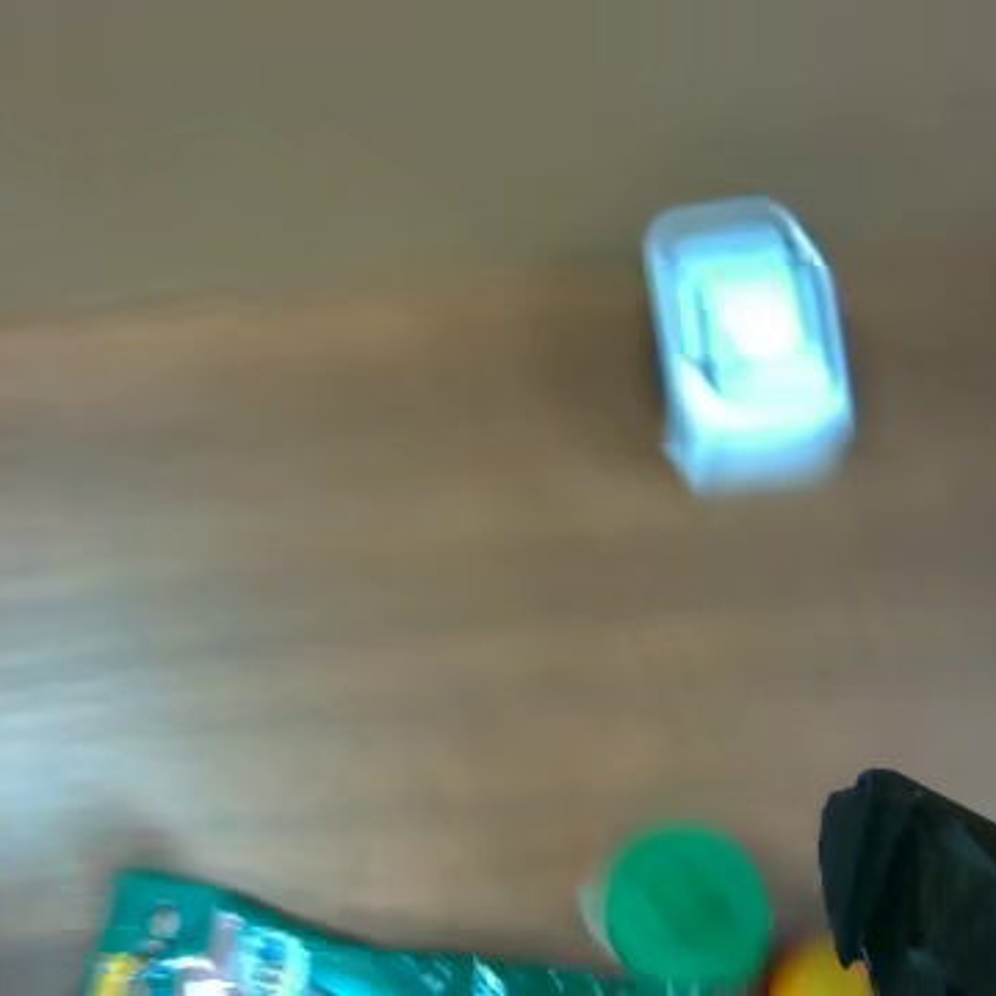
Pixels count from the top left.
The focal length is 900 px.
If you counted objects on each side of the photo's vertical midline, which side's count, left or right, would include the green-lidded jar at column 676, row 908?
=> Right
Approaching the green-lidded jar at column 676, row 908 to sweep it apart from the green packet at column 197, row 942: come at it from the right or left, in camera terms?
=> Left
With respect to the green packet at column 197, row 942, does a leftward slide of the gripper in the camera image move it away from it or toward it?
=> Toward it
